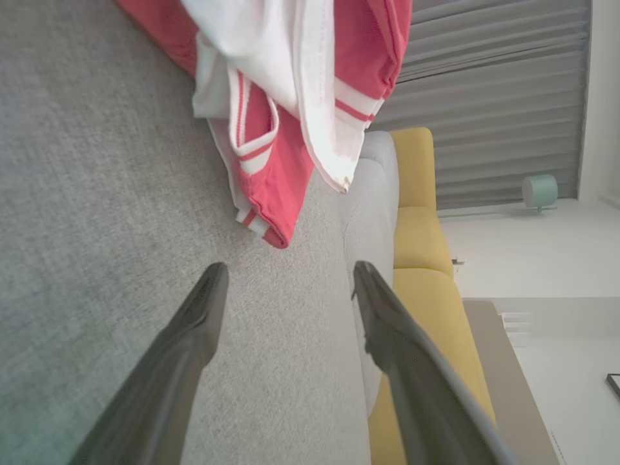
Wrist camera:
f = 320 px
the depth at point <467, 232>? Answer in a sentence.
The distance between the camera and point <467, 232> comes out to 2.96m.
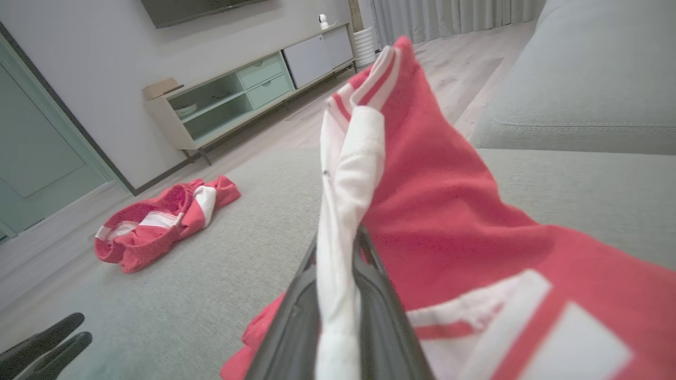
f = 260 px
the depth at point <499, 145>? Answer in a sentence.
The distance between the camera and point <499, 145> comes out to 0.42m.
